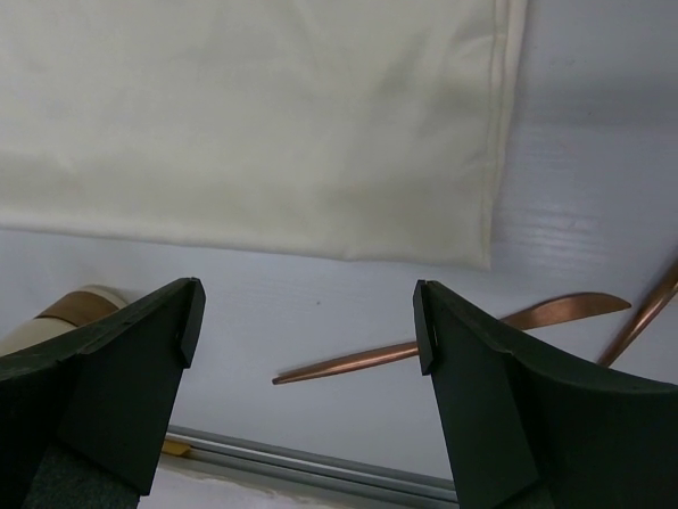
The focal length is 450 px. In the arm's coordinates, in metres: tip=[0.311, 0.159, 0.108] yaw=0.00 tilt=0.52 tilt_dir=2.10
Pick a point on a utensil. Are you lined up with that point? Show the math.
Utensil: at (565, 309)
Spot straight below the gripper: (362, 198)
Gap right in the picture ≈ 0.107 m
Gap up in the picture ≈ -0.051 m
Picture right, in the arm's axes = (cos(yaw), sin(yaw)) = (cos(0.00), sin(0.00)) = (1.000, 0.000)
Picture up, in the arm's axes = (-sin(yaw), cos(yaw)) = (0.000, 1.000)
Move = gap right × picture right + gap up × picture up = 0.107 × (1.000, 0.000) + (-0.051) × (0.000, 1.000) = (0.107, -0.051) m
New position = tip + move = (0.311, 0.159) + (0.107, -0.051) = (0.418, 0.108) m
Length of the move = √(0.107² + (-0.051)²) = 0.119 m
Lined up (within 0.02 m)? 0.119 ≥ 0.02, so no
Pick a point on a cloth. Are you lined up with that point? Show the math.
Cloth: at (305, 109)
Spot straight below the gripper: (362, 198)
Gap right in the picture ≈ -0.030 m
Gap up in the picture ≈ 0.043 m
Picture right, in the arm's axes = (cos(yaw), sin(yaw)) = (cos(0.00), sin(0.00)) = (1.000, 0.000)
Picture up, in the arm's axes = (-sin(yaw), cos(yaw)) = (0.000, 1.000)
Move = gap right × picture right + gap up × picture up = -0.030 × (1.000, 0.000) + 0.043 × (0.000, 1.000) = (-0.030, 0.043) m
New position = tip + move = (0.311, 0.159) + (-0.030, 0.043) = (0.281, 0.202) m
Length of the move = √((-0.030)² + 0.043²) = 0.052 m
Lined up (within 0.02 m)? 0.052 ≥ 0.02, so no
